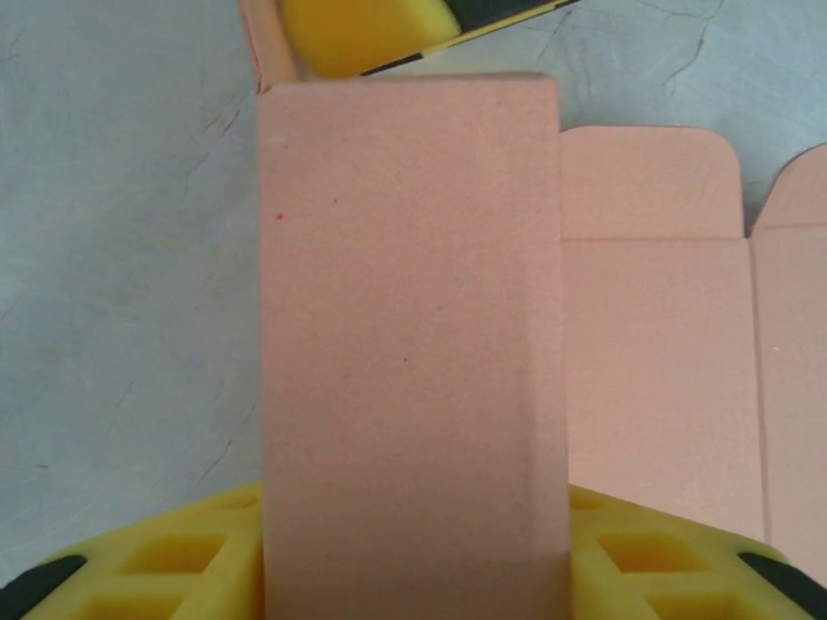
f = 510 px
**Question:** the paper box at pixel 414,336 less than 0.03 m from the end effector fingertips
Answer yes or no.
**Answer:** no

